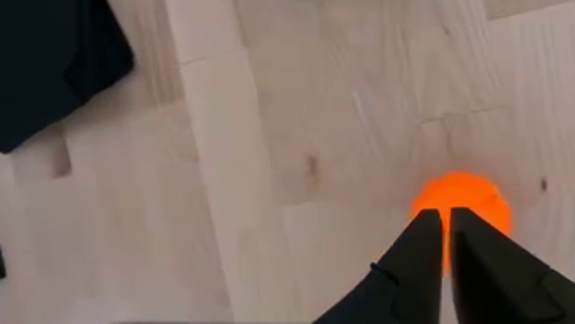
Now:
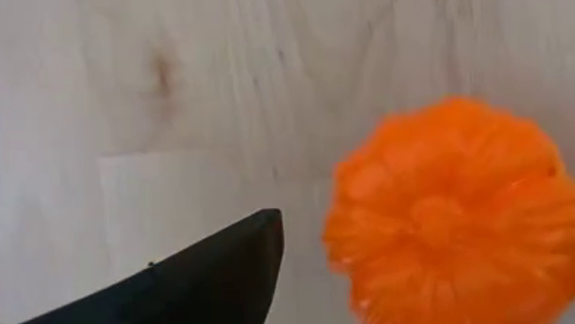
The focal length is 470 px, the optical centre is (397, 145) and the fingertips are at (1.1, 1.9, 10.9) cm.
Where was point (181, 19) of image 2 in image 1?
[320, 138]
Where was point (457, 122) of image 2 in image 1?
[457, 184]
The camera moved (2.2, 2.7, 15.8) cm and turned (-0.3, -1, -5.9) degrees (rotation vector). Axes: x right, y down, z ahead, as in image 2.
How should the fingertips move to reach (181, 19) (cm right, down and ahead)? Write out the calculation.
Same point in image 1: (320, 138)
Lens distortion: small
Without the rotation = (320, 138) rotated by (0.3, 1, 5.9) degrees = (330, 128)
Parallax in x = 330 − 181 = 149 px
Pixels from centre = 330 − 397 = -67 px
Depth = (focal length × move right − pixels from centre × move ahead) / parallax = (470 × 2.2 − (-67) × 15.8) / 149 = (1034 − (-1058.6)) / 149 = 2092.6 / 149 = 14.0 cm
Right of the camera = (x − centre x) × depth / focal length = (181 − 397) × 14.0 / 470 = -6.4 cm
Down from the camera = (y − centre y) × depth / focal length = (19 − 145) × 14.0 / 470 = -3.8 cm
From the fingertips = (right, down, depth) − fingertips = (-6.4, -3.8, 14.0) − (1.1, 1.9, 10.9) = (-7.5, -5.7, 3.1) cm
If I closed now, would that point be between the fingertips? no
